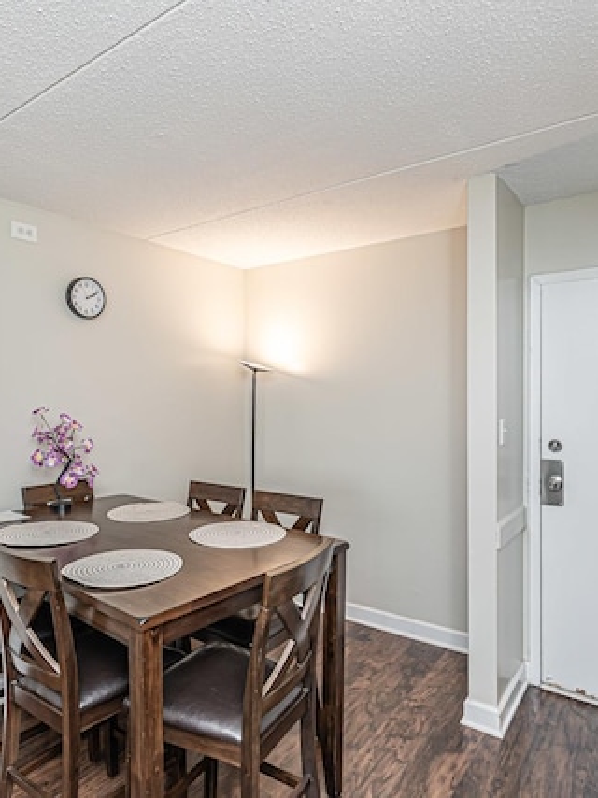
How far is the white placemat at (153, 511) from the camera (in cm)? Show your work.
Opposite edges: (106, 514), (190, 510)
True size ≈ 37.9 cm
Size in pixels = √((190 - 106)² + (514 - 510)²) = 84 px
Focal length ≈ 540 px
Distance = focal length · true size / size in pixels = 540 · 37.9 / 84 = 243.6 cm
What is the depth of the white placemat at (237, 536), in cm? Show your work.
Opposite edges: (188, 537), (286, 532)
True size ≈ 37.4 cm
Size in pixels = √((286 - 188)² + (537 - 532)²) = 98 px
Distance = focal length · true size / size in pixels = 540 · 37.4 / 98 = 206.1 cm
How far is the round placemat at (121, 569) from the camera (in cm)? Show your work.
Opposite edges: (61, 569), (180, 569)
True size ≈ 36.6 cm
Size in pixels = 180 - 61 = 119 px
Distance = focal length · true size / size in pixels = 540 · 36.6 / 119 = 166.1 cm
